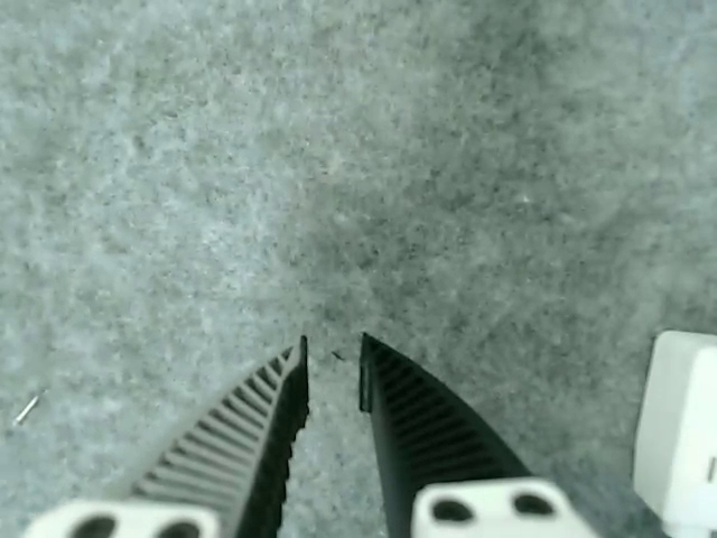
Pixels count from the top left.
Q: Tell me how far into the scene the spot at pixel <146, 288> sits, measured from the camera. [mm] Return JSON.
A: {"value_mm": 137}
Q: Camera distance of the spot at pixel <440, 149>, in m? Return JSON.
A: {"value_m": 0.137}
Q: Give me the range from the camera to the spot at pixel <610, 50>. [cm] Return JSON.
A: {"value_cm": 13.6}
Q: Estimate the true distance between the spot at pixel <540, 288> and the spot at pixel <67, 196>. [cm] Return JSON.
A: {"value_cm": 13.0}
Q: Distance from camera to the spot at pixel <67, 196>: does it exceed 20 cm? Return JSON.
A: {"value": false}
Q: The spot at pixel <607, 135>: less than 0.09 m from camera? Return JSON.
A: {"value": false}
